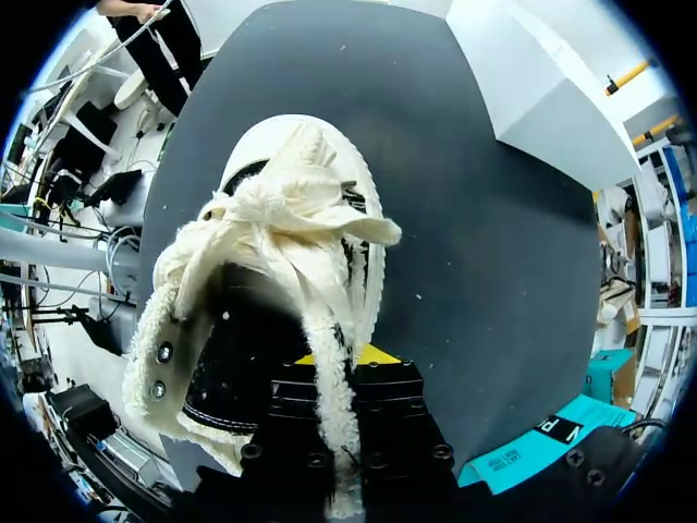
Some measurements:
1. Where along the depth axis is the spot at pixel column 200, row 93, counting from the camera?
approx. 7.7 inches
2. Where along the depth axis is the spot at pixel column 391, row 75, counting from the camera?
approx. 8.5 inches
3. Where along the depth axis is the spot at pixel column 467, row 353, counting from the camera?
approx. 7.5 inches
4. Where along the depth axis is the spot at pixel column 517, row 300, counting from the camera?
approx. 7.8 inches
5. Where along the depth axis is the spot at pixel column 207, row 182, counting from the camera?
approx. 7.3 inches
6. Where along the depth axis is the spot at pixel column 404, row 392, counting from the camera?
approx. 2.8 inches
